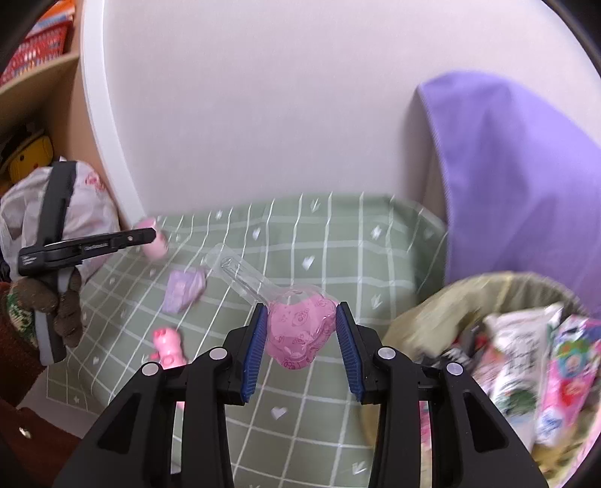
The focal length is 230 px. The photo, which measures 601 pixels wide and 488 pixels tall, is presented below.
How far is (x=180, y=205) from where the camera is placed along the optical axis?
455 millimetres

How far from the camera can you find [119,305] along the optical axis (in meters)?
0.30

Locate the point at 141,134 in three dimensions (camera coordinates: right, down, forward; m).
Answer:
(-0.328, -0.244, 0.350)

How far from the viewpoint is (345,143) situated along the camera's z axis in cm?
30.3

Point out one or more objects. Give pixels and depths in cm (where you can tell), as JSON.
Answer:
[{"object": "grey-white plastic bag", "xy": [86, 210]}, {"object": "purple cloth", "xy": [526, 180]}, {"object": "crumpled lilac wrapper", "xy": [184, 289], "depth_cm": 33.2}, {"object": "pink bottle", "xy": [157, 250], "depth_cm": 38.3}, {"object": "trash bin", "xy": [421, 323], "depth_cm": 15.6}, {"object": "green checked cloth", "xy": [319, 233], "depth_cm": 32.5}]

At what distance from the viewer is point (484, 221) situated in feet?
0.66

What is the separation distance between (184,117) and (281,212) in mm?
248

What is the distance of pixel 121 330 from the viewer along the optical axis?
0.881 ft

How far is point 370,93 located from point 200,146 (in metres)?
0.29

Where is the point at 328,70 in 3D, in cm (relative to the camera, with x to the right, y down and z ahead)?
(3.8, -24.3, 23.6)

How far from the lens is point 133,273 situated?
36.3 centimetres

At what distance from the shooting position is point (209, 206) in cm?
43.7

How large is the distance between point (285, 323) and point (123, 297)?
36.2 centimetres

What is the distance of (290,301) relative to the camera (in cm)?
13.6

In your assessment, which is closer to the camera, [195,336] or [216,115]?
[195,336]

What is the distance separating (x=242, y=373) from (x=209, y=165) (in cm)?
39.2

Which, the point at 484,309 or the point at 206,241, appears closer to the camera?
the point at 484,309

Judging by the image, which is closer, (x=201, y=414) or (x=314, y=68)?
(x=201, y=414)
